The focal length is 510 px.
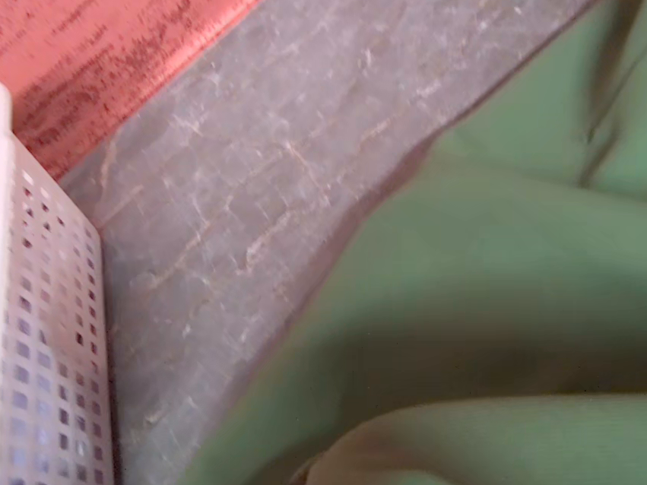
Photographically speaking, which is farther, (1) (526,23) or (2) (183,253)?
(2) (183,253)

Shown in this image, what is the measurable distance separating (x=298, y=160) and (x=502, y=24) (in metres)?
0.128

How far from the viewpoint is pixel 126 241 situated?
0.332 metres

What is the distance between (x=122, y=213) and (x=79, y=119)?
0.106 metres

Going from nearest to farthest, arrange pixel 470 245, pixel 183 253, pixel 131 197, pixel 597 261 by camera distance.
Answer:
pixel 597 261
pixel 470 245
pixel 183 253
pixel 131 197

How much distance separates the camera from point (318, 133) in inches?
11.56

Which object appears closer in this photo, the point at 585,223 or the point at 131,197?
the point at 585,223

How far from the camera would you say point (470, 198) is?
0.185m

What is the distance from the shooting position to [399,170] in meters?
0.261

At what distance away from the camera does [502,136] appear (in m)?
0.218

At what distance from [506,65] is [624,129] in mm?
86

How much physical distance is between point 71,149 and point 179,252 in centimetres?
17.0

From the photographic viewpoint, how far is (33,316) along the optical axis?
0.231 metres

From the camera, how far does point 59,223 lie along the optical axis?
283 mm

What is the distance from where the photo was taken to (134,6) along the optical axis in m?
0.353

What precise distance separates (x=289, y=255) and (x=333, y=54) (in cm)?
12.4

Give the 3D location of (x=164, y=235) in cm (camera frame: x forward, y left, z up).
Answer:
(31.8, 9.9, 0.5)

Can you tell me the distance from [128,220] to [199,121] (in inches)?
3.09

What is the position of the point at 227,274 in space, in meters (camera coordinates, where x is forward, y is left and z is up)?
(0.285, 0.053, -0.016)

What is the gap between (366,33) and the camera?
0.306m

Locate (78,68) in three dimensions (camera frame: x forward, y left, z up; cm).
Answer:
(36.6, 17.9, 12.0)

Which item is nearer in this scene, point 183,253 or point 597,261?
point 597,261

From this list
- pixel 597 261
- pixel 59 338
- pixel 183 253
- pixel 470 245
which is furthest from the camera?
pixel 183 253
